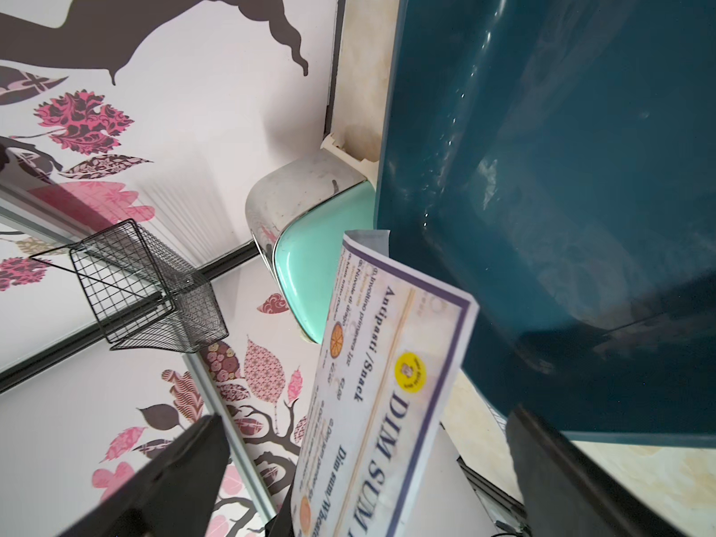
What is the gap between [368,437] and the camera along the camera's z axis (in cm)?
12.6

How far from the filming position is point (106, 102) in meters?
0.334

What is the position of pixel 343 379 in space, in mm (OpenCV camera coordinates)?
(-7, 48, 142)

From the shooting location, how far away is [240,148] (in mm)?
510

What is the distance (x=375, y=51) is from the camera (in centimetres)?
32.2

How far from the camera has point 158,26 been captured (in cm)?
29.6

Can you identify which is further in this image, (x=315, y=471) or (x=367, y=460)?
(x=315, y=471)

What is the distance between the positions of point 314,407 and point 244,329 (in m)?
0.720

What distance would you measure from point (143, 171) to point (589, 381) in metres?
0.581

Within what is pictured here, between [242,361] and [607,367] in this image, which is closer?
[607,367]

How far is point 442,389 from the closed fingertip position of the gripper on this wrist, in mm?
26

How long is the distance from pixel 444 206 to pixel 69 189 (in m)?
0.480

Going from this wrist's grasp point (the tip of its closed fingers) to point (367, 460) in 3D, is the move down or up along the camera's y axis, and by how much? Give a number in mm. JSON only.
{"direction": "down", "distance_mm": 25}

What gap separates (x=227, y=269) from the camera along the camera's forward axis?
2.744 ft

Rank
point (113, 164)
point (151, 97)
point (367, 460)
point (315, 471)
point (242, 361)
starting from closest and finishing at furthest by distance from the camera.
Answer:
1. point (367, 460)
2. point (315, 471)
3. point (151, 97)
4. point (113, 164)
5. point (242, 361)

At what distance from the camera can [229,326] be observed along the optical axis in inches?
32.25

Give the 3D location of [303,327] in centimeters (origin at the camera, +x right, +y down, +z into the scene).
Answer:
(-8.2, 8.2, 45.9)

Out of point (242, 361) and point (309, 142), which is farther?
point (242, 361)

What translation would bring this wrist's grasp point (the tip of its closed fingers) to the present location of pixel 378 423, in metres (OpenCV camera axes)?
(0.005, 0.011, 0.026)

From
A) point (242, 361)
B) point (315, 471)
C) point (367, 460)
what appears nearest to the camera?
point (367, 460)

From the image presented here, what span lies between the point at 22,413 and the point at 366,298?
0.992 meters

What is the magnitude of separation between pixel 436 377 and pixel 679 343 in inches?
7.70

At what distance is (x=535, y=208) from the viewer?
235mm

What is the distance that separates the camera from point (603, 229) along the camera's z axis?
0.198 m

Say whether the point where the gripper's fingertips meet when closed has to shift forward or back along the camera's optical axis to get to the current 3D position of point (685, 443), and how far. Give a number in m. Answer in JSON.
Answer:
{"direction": "forward", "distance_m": 0.046}

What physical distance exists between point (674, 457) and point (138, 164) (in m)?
0.653

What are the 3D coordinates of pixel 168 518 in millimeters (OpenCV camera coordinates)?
(-42, 51, 70)
